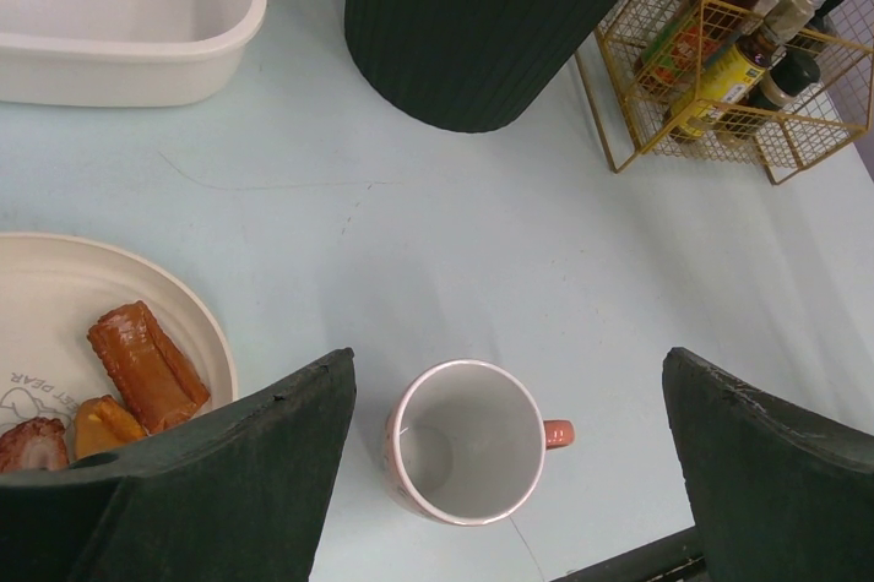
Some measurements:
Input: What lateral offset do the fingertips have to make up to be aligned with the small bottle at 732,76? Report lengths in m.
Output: Looks like 0.19 m to the right.
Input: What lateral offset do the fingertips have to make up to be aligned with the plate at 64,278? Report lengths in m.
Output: Looks like 0.25 m to the left.
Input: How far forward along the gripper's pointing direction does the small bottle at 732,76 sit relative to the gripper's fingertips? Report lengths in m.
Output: 0.36 m more.
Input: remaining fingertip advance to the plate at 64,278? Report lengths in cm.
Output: It's 11 cm.
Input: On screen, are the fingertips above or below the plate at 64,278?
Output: In the photo, the fingertips are below the plate at 64,278.
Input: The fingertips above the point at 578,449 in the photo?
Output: Yes.
